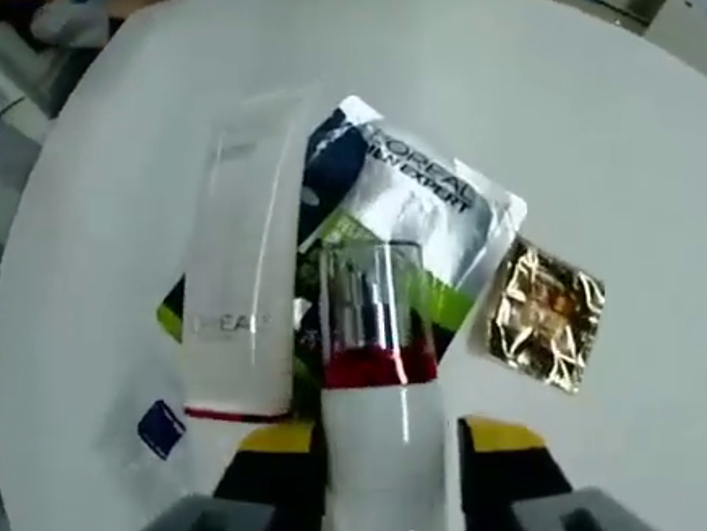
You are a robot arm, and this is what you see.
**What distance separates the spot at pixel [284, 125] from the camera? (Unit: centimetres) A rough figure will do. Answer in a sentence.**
Measured from the camera, the spot at pixel [284, 125] is 15 cm away.

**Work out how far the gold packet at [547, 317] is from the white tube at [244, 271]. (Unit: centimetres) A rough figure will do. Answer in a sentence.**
The direct distance between the gold packet at [547, 317] and the white tube at [244, 271] works out to 14 cm.

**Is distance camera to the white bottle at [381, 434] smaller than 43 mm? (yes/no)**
No

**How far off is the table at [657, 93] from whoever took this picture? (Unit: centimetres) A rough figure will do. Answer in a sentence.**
The distance from the camera to the table at [657, 93] is 22 cm.

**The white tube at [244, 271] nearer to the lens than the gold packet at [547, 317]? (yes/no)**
Yes

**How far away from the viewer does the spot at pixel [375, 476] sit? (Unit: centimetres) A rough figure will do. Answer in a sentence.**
Measured from the camera, the spot at pixel [375, 476] is 9 cm away.

